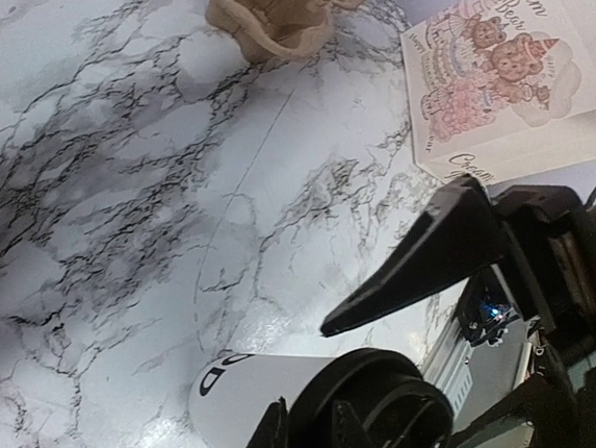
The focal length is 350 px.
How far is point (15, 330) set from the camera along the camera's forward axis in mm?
129

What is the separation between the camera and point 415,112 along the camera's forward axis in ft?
1.27

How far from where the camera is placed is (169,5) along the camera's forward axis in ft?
0.70

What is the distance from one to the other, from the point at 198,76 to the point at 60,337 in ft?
0.60

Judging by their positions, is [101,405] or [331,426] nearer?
[331,426]

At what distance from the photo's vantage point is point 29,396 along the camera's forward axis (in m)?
0.13

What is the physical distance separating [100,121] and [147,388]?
0.15 meters

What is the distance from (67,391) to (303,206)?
19.9 centimetres

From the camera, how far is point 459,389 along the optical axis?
37.7 cm

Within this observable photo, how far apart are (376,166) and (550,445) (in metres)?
0.28

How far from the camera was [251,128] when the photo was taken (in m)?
0.24

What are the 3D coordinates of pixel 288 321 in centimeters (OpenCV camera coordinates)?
(-0.7, 6.7, 23.5)

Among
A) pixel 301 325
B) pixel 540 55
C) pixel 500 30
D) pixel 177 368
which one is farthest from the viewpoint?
pixel 500 30

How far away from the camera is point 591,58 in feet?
0.74

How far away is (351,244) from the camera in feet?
0.94

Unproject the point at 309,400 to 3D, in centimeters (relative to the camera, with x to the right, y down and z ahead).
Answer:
(0.3, 5.4, 9.8)

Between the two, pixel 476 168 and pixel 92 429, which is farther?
pixel 476 168

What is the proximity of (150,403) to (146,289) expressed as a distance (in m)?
0.07

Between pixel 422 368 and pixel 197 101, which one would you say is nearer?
pixel 197 101

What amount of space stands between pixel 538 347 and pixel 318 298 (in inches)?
24.87

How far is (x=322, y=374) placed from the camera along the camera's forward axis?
10.6 centimetres

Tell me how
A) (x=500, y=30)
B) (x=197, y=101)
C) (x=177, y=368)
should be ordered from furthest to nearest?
(x=500, y=30) → (x=197, y=101) → (x=177, y=368)

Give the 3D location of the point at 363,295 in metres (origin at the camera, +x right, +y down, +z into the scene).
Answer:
(0.024, 0.026, 0.125)
